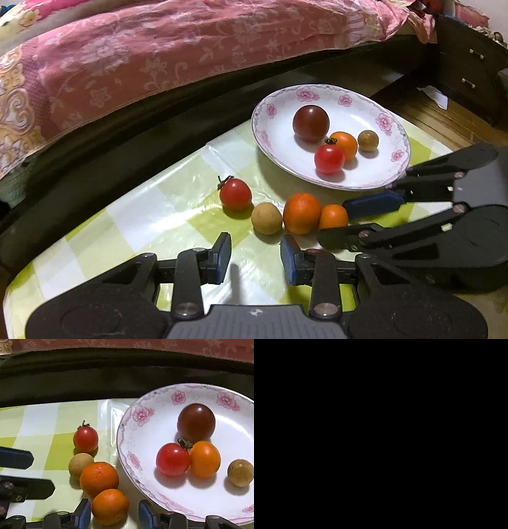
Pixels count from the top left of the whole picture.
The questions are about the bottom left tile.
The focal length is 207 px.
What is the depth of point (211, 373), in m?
0.238
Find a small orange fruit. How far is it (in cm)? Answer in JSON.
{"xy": [110, 506], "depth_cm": 15.4}
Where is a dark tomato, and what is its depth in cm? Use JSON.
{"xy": [196, 421], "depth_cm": 19.0}
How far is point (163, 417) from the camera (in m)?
0.235
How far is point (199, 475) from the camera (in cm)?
17.6
